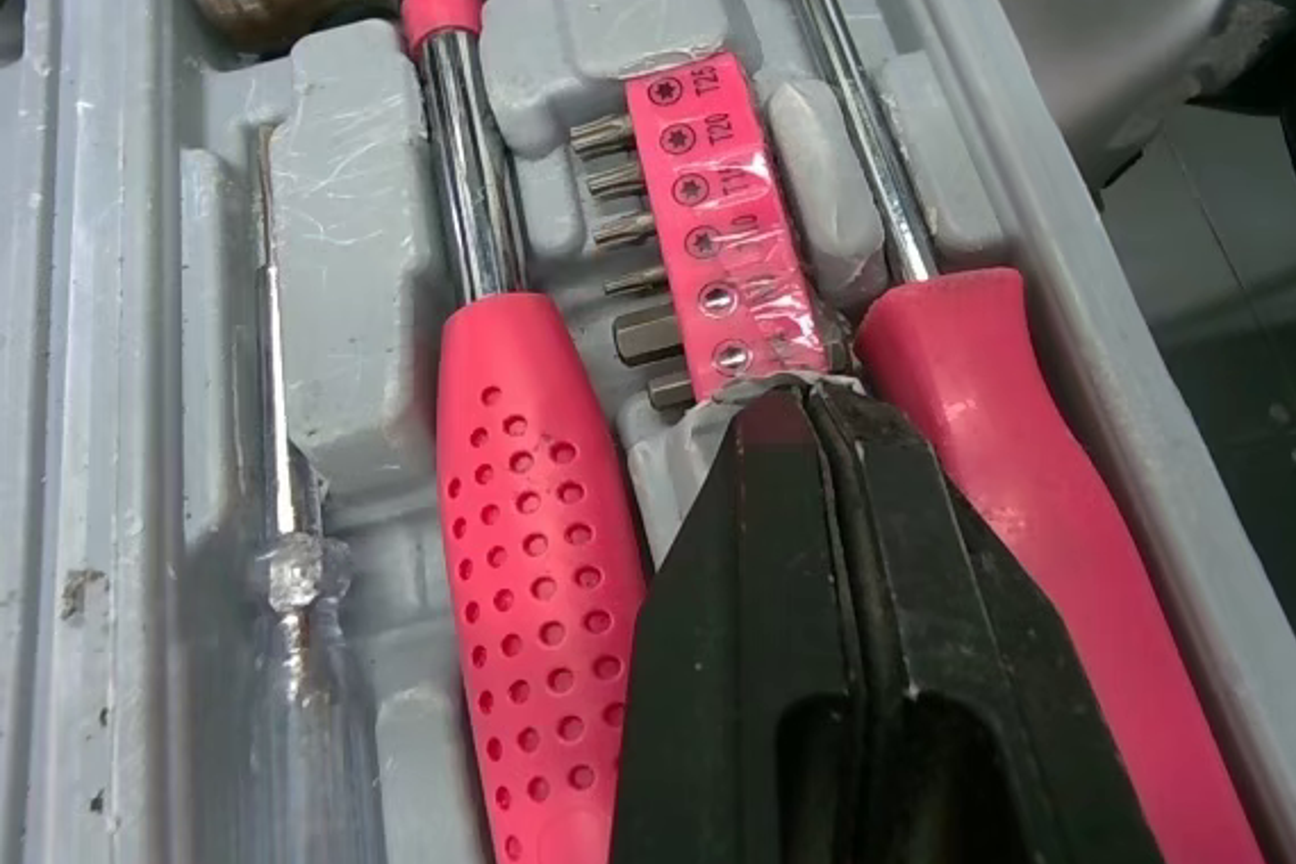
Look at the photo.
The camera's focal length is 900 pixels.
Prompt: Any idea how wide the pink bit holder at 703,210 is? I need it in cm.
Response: About 1.5 cm

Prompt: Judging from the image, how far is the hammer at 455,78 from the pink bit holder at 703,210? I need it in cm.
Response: About 4.0 cm

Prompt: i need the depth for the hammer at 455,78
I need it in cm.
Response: About 11.5 cm

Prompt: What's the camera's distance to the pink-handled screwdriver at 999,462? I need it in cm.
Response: About 8.3 cm

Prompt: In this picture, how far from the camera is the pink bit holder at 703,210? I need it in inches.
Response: About 4.0 in

